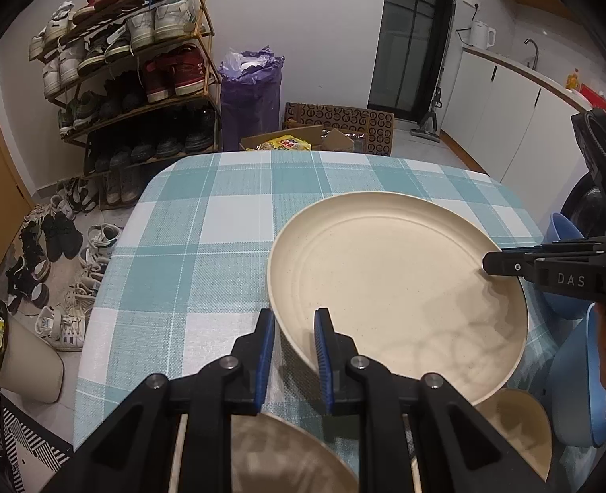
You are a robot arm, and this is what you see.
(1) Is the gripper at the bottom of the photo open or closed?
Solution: Open
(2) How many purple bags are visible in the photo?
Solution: One
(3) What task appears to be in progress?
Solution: Handling or sorting dishes on a table
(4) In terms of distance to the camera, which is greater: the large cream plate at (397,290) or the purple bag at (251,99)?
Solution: the purple bag
